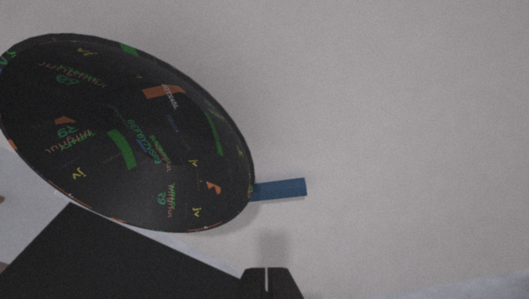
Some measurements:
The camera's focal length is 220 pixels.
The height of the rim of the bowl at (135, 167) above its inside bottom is 5cm.
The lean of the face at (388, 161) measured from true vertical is 90 deg.
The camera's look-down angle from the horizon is 51 deg.
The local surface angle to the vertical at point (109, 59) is 40 deg.
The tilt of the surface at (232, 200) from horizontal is 56 deg.
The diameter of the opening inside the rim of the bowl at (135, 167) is 15cm.
